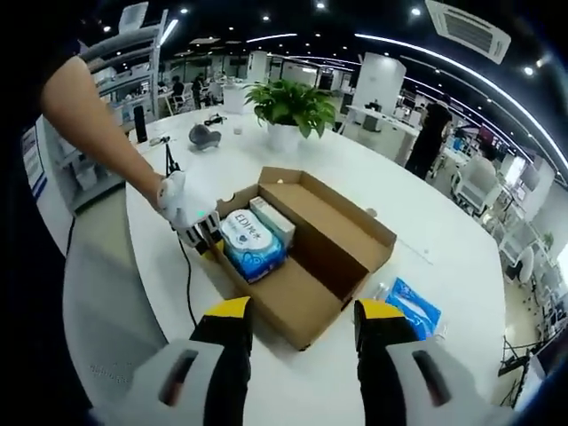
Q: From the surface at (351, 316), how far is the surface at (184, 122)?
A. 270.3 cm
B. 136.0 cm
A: B
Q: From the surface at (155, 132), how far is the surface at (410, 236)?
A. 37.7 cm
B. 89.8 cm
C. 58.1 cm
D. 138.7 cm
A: D
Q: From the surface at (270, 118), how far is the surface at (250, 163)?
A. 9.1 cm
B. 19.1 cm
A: B
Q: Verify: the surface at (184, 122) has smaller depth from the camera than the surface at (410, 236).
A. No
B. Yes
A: A
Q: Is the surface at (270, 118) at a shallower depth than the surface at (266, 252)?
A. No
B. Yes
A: A
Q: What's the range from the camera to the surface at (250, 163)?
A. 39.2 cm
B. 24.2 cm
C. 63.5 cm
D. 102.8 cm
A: C
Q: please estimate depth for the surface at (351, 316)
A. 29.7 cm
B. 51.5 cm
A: A
